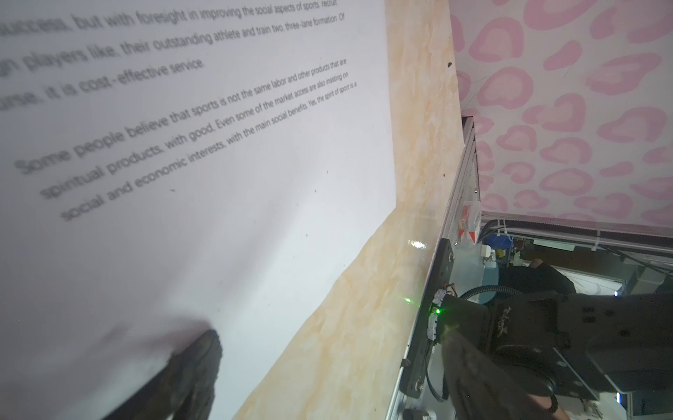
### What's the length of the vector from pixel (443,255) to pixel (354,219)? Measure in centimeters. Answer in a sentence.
It comes to 22.7 cm.

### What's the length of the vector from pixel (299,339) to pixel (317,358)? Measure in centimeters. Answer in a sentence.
It comes to 2.6 cm.

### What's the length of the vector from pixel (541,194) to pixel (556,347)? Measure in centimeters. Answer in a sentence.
It comes to 39.8 cm.

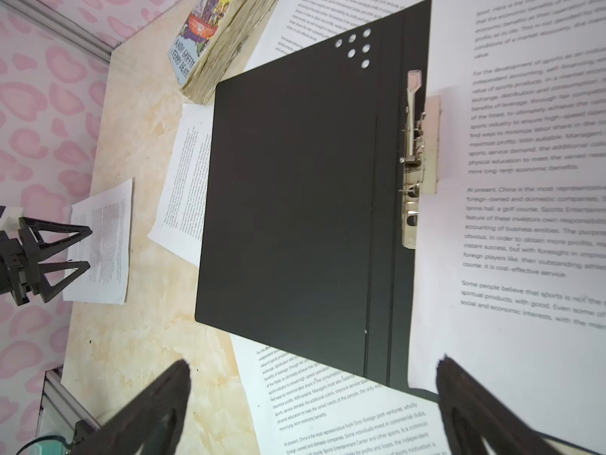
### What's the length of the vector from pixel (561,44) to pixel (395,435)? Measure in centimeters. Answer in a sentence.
It comes to 28.6 cm.

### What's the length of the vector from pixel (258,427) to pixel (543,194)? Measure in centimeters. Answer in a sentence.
It comes to 31.6 cm.

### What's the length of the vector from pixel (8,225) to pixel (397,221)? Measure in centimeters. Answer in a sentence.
It comes to 57.3 cm.

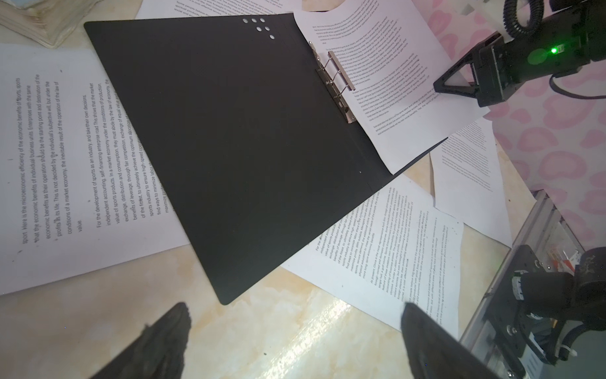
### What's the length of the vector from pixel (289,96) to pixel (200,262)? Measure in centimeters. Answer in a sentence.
It comes to 23.1 cm.

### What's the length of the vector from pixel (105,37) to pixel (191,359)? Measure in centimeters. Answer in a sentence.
It comes to 31.3 cm.

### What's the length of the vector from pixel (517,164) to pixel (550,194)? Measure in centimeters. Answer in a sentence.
It comes to 9.3 cm.

